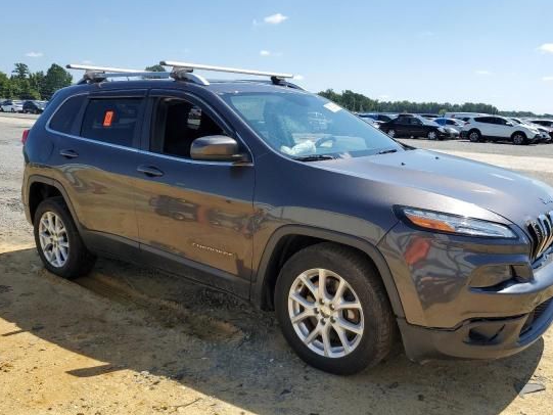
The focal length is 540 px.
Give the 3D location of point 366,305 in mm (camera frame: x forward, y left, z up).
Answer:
(3034, -507, -550)

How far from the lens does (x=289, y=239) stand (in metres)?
3.36

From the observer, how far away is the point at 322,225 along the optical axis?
313 centimetres

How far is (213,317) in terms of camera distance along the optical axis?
4.22m

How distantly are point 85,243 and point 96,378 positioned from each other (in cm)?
172

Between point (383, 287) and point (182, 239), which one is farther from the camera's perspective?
point (182, 239)

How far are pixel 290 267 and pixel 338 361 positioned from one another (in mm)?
633

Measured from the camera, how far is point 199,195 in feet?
12.1

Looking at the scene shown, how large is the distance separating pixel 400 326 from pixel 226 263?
1264 millimetres

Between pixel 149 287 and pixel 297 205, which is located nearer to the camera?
pixel 297 205

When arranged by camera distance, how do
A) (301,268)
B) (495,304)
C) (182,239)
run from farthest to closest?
(182,239) > (301,268) > (495,304)

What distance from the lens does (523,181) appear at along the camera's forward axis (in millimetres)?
3596

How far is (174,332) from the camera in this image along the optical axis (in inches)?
156

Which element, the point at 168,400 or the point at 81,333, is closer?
the point at 168,400

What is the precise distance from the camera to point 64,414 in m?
2.94

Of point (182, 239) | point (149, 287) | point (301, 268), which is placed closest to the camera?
point (301, 268)

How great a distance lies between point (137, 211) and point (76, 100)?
148 centimetres

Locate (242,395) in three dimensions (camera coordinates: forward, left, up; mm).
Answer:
(3121, 195, -1084)

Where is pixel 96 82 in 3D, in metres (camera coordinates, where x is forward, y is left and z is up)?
(4.89, 1.59, 1.11)

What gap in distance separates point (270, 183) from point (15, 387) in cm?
193

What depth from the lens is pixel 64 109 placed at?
16.5ft

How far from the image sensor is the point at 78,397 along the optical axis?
3.10 meters

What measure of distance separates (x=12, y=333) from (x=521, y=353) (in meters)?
3.59
